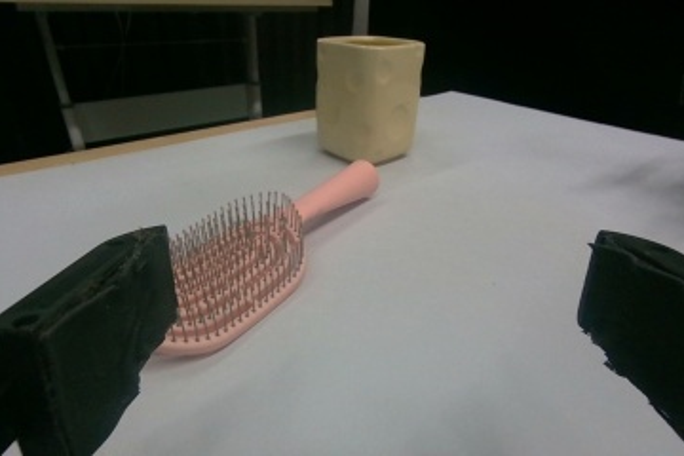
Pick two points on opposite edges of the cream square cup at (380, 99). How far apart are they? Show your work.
Physical size ≈ 9.8 cm
Edge pixels: (316, 97), (417, 101)
Size in pixels = √((417 - 316)² + (101 - 97)²) = 101 px
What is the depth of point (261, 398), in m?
0.175
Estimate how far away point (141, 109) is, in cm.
165.8
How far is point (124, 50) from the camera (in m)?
1.635
